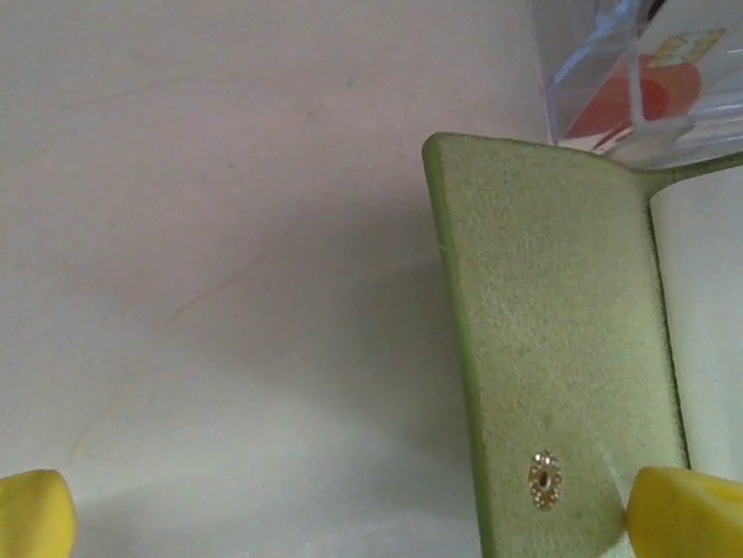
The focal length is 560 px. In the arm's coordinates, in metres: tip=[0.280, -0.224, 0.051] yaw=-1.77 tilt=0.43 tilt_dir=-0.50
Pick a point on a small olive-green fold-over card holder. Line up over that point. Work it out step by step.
Small olive-green fold-over card holder: pixel (544, 228)
Where the gripper would land: (328, 437)
Error right in the image ≈ 0.032 m
Error up in the image ≈ 0.044 m
Image right, in the arm's axes = (cos(yaw), sin(yaw)) = (cos(-1.77), sin(-1.77)) = (-0.198, -0.980)
Image up, in the arm's axes = (-sin(yaw), cos(yaw)) = (0.980, -0.198)
Move = error right × image right + error up × image up = 0.032 × (-0.198, -0.980) + 0.044 × (0.980, -0.198) = (0.037, -0.040) m
New position = tip + move = (0.280, -0.224) + (0.037, -0.040) = (0.317, -0.264) m
Distance to move = √(0.037² + (-0.040)²) = 0.054 m
Lined up to begin with (within 0.02 m)? 0.054 ≥ 0.02, so no
